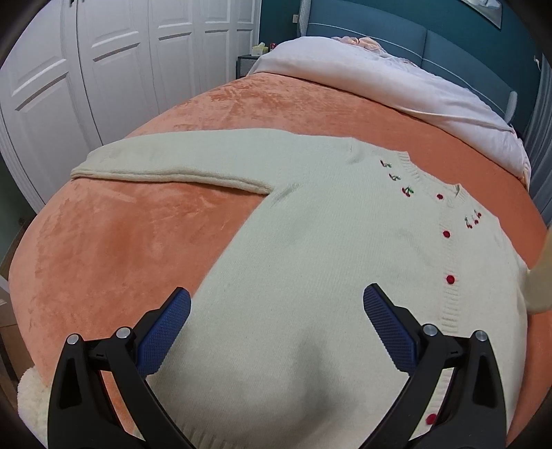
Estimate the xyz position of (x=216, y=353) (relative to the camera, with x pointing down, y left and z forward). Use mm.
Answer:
(100, 46, 141)

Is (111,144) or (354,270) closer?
(354,270)

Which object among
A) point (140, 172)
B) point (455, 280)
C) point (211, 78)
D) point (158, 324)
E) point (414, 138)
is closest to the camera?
point (158, 324)

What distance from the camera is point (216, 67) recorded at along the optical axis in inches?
48.01

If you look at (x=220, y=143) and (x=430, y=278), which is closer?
(x=430, y=278)

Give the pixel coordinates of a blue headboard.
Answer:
[451,56]

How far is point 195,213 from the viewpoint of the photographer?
230mm

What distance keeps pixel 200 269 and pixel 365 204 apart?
0.212 meters

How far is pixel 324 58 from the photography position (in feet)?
2.122

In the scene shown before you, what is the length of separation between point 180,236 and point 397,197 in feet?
0.984

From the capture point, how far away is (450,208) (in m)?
0.284

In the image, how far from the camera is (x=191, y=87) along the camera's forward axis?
44.38 inches

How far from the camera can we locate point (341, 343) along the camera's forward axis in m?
0.153

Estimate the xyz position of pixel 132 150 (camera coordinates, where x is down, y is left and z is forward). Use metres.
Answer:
(-0.133, 0.252, 0.298)

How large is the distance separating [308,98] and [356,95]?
0.297 metres

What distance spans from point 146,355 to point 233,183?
224 millimetres

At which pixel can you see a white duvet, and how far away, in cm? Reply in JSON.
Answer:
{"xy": [397, 86], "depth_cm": 59.3}

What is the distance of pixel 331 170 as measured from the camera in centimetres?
29.9

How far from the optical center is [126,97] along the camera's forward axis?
2.402ft

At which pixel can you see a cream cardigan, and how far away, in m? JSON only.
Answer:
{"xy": [311, 242], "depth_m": 0.217}
